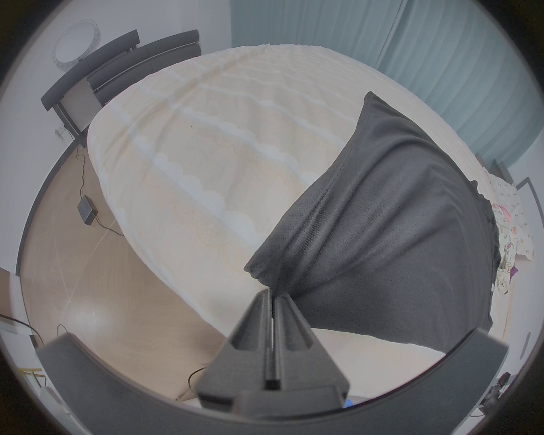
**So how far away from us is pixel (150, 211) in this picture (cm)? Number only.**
10.7

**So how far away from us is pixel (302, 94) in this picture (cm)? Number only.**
19.9

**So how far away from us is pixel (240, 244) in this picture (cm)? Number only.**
10.4

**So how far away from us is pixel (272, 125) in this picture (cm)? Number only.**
15.5

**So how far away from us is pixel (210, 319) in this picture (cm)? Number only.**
9.0

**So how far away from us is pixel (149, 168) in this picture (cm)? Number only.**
11.9

